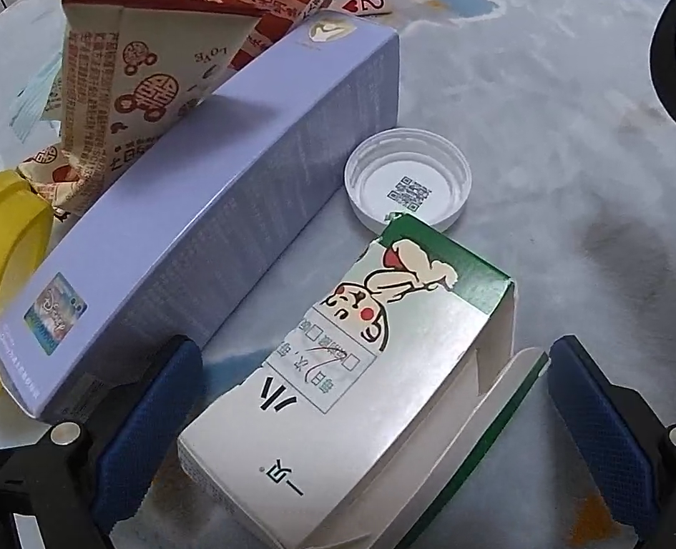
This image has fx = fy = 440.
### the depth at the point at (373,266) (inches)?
4.1

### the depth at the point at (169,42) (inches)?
3.3

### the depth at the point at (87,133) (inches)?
4.0

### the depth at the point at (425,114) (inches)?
6.4

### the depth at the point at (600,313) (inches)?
4.6

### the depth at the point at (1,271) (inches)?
3.5

